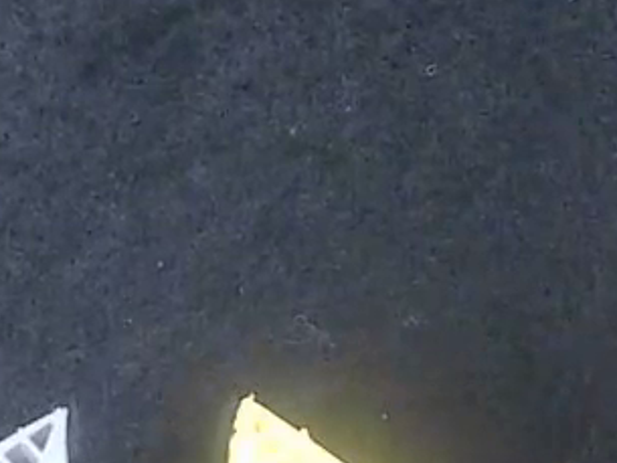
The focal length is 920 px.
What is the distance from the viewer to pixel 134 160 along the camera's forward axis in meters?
0.177

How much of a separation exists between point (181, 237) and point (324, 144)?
3.6 centimetres

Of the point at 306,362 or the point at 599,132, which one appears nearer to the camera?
the point at 306,362

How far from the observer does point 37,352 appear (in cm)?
16.3

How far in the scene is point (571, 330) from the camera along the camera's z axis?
196 mm

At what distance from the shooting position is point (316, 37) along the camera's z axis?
7.64 inches

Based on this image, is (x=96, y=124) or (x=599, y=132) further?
(x=599, y=132)

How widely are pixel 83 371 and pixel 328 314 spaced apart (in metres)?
0.049

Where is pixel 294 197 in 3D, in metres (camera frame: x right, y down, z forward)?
(-0.003, -0.007, 0.185)

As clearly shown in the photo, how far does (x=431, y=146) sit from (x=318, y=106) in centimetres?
2.5

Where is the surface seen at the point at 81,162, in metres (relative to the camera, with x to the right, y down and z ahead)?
(-0.043, -0.013, 0.174)

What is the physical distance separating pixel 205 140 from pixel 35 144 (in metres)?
0.033

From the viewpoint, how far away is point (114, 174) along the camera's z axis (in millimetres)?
175

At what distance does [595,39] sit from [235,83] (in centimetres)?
8.0

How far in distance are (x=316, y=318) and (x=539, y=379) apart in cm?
4.7

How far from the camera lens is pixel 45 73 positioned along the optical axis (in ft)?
0.576

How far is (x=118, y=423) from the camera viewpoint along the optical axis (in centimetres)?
16.5

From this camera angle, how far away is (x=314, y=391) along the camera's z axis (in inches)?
6.97

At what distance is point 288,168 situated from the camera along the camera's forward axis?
0.186 metres

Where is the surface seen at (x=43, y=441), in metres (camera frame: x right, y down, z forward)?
(-0.038, 0.030, 0.127)
